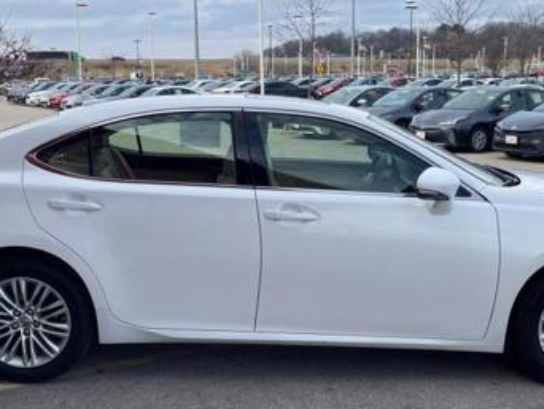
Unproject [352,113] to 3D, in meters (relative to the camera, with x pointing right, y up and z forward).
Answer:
(0.45, 0.51, 4.66)

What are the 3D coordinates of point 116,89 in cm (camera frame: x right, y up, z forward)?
(-863, 635, 4601)

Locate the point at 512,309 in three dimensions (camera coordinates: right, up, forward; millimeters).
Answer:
(1346, -587, 4544)

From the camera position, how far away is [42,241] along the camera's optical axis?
14.5ft

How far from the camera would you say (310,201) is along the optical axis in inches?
174

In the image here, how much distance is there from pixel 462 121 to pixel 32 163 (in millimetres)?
15425

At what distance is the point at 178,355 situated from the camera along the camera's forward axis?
16.9ft

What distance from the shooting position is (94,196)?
14.6 ft

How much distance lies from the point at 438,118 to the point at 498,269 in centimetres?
1525

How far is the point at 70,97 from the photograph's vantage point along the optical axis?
44309 mm

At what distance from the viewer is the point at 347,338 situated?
4473 millimetres

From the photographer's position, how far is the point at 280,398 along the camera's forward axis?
443 cm

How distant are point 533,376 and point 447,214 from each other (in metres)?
1.09

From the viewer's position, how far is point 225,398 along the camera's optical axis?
4434 mm

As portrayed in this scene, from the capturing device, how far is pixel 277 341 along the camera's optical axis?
4480mm

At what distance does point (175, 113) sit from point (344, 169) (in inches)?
38.9

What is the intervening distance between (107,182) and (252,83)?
114 feet

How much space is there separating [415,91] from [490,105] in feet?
12.8
